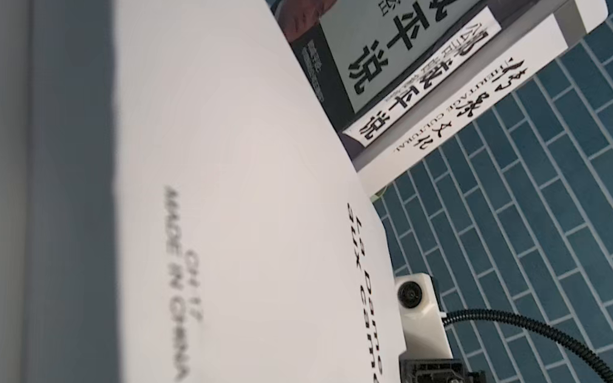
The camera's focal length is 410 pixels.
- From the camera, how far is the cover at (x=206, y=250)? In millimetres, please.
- Approximately 57 millimetres.
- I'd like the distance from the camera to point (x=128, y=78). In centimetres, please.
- 5.4 centimetres from the camera.
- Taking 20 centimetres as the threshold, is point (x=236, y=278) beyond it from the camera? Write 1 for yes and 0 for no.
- 0
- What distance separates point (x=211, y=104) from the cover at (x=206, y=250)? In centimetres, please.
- roughly 2.5 centimetres
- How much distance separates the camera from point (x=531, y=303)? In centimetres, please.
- Approximately 72.8 centimetres.
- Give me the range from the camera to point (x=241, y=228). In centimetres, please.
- It's 6.7 centimetres away.
